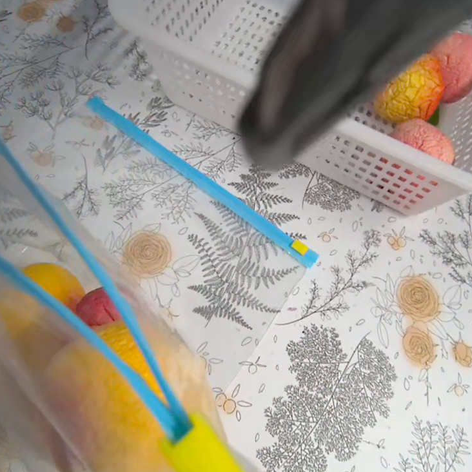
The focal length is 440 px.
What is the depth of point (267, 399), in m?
0.33
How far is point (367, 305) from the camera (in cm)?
37.1
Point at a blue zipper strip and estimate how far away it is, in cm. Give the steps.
Position in the image: (209, 185)
Opposite edges: (90, 98), (315, 262)
Size in the image = sqrt((315 - 90)^2 + (262 - 98)^2) = 278 px
Physical size ≈ 26.3 cm
Distance = focal length * physical size / size in the image = 440 * 26.3 / 278 = 41.6 cm
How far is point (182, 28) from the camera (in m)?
0.44
